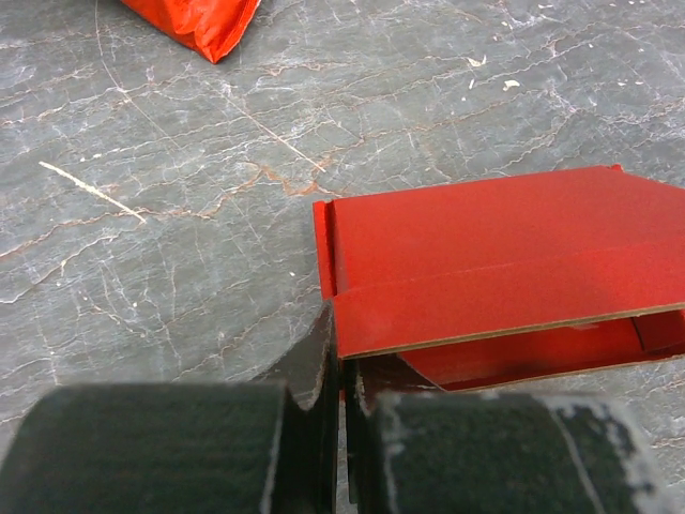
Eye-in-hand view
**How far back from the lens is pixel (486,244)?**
0.124m.

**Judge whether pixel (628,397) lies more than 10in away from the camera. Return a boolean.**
False

